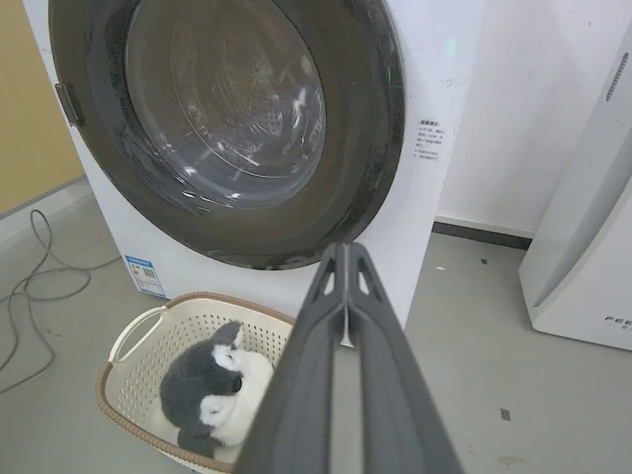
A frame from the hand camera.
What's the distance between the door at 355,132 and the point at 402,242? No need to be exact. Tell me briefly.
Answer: Looks like 0.18 m.
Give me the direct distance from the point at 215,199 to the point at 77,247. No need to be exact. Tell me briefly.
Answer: About 0.70 m apart.
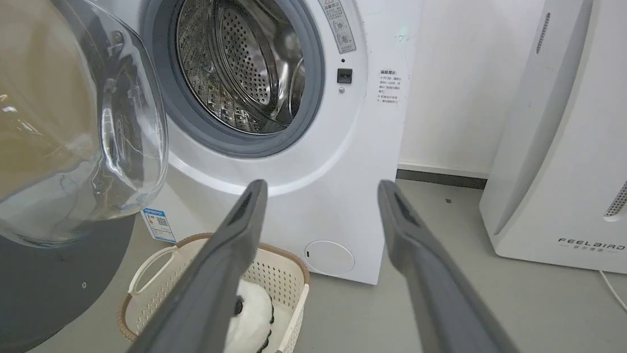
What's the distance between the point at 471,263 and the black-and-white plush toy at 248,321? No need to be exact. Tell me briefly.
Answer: Looks like 0.58 m.
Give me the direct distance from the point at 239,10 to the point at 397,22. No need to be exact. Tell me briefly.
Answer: About 0.57 m apart.
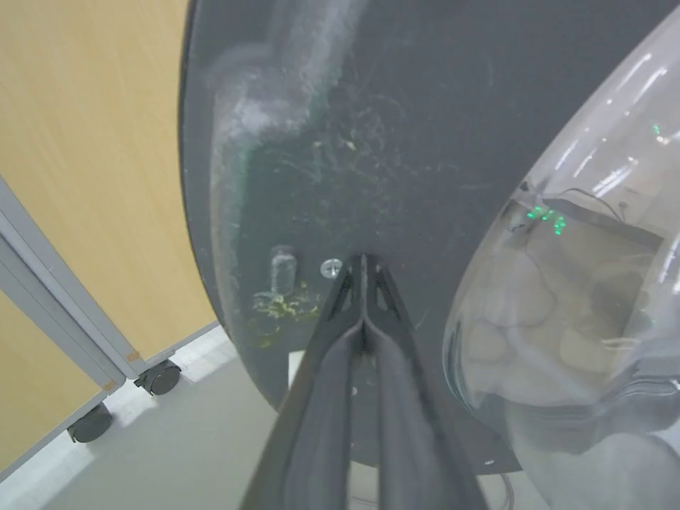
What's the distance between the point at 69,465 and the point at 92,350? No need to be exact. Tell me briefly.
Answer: Looks like 0.22 m.
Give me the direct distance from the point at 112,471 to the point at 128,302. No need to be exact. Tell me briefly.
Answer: About 0.28 m apart.
